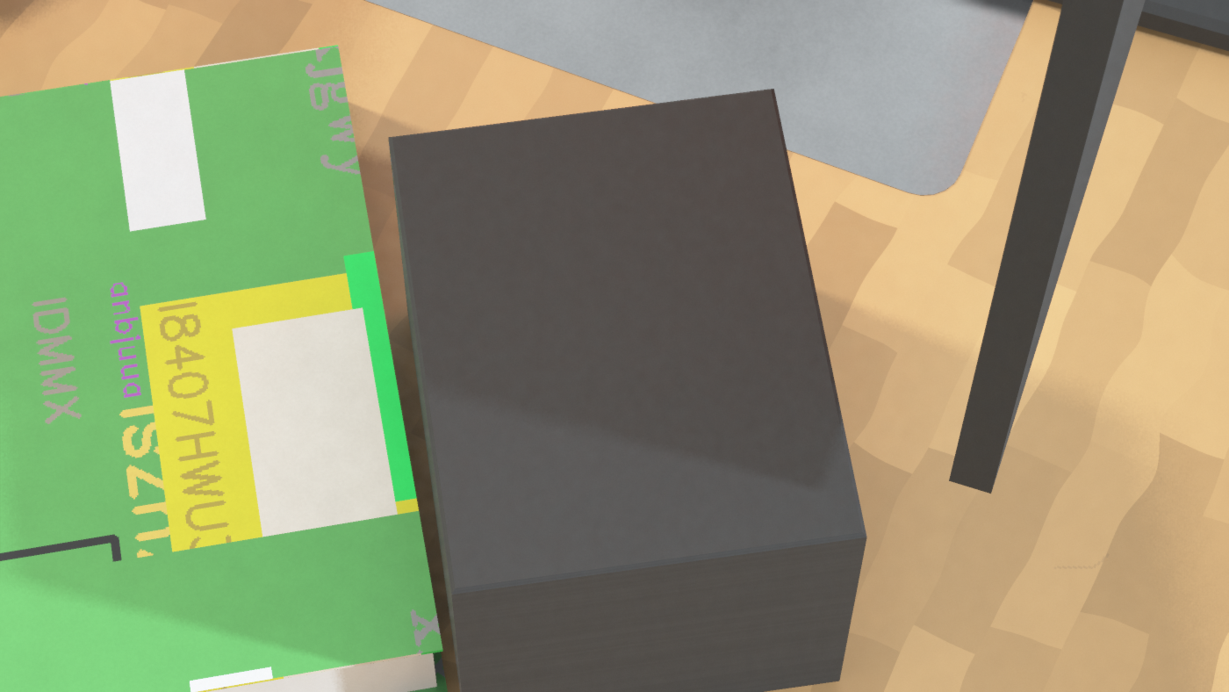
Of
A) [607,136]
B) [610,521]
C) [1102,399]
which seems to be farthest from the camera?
[1102,399]

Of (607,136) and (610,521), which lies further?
(607,136)

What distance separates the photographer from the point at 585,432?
59.2 cm

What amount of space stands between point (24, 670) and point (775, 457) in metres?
0.158

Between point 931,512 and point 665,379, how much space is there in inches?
3.75

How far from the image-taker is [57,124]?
682 mm

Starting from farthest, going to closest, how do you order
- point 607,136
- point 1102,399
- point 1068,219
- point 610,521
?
point 1102,399, point 607,136, point 610,521, point 1068,219

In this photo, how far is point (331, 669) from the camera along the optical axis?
62.4cm

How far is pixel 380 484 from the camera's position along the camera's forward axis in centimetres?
64.3

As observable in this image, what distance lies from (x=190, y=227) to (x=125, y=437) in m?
0.051

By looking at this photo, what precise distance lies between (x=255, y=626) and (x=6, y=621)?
0.165ft

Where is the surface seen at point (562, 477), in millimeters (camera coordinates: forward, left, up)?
(588, 10, -25)

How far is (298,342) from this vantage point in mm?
658

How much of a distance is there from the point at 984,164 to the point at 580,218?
13.1cm

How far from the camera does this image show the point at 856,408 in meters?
0.679

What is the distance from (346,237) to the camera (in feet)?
2.197

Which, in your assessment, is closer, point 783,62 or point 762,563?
point 762,563

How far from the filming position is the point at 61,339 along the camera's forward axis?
0.658 m

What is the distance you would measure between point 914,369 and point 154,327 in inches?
6.50

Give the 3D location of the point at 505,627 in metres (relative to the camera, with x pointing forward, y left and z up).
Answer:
(0.595, 0.021, -0.054)

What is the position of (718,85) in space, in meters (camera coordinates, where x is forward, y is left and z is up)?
(0.716, -0.024, 0.060)

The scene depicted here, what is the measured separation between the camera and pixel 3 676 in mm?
623

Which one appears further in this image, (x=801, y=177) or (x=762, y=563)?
(x=801, y=177)
